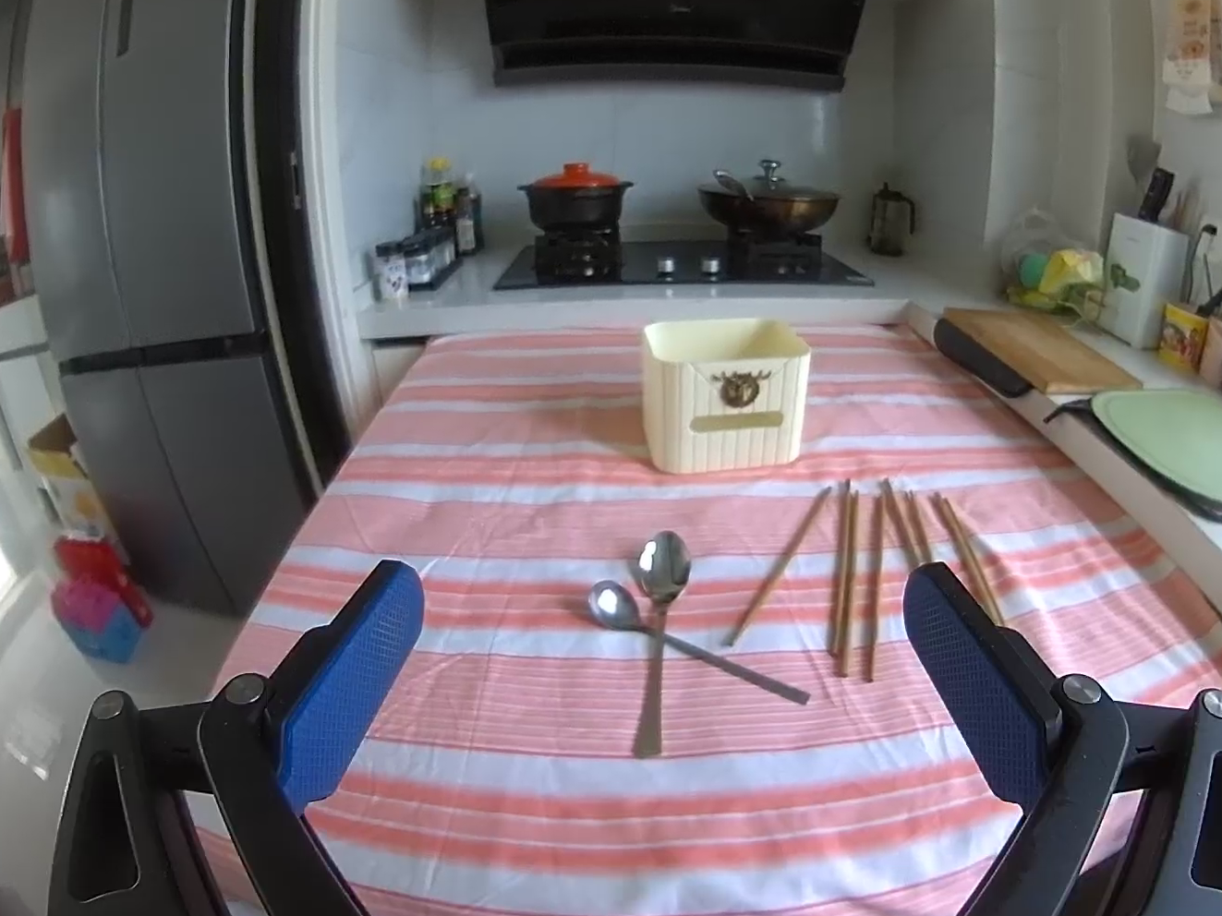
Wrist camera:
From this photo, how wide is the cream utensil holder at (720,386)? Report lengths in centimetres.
16.5 centimeters.
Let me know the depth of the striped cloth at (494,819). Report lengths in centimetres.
25.2 centimeters.
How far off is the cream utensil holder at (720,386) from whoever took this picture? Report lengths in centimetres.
54.8 centimeters.
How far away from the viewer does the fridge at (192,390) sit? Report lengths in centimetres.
88.9 centimeters.
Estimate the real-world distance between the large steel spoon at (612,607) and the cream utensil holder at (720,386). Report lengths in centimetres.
24.1 centimeters.
